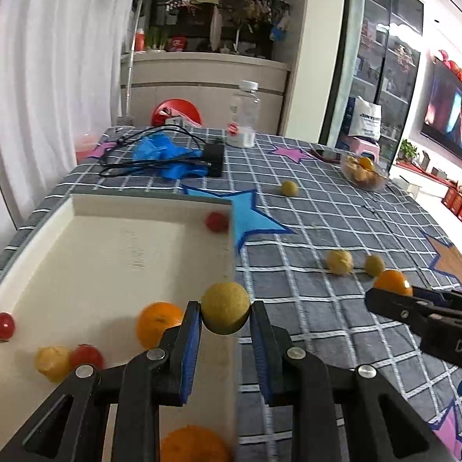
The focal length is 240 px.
I'd like to know the width of the yellow fruit at x=225, y=303. Round it. Use a full sentence.
Answer: The yellow fruit at x=225, y=303 measures 2 cm across.
Can you tell how far the tomato at x=85, y=354 is from the camera? Round it. Use a full sentence.
Answer: The tomato at x=85, y=354 appears at a camera distance of 13 cm.
Which one is deeper in the image, the yellow fruit at x=225, y=303 or the tray? Use a full sentence.
Answer: From the camera's viewpoint, the farther of the tray and the yellow fruit at x=225, y=303 is the tray.
